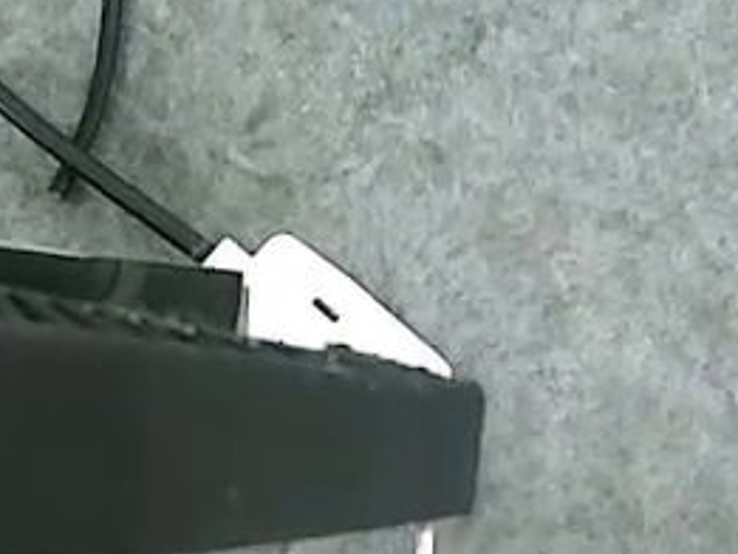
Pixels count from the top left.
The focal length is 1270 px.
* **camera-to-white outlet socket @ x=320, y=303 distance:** 10.8 in
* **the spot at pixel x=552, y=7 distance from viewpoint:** 12.4 in
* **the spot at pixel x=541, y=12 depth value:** 12.4 in
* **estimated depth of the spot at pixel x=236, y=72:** 11.6 in
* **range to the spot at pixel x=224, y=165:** 11.5 in
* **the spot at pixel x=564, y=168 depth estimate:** 12.2 in
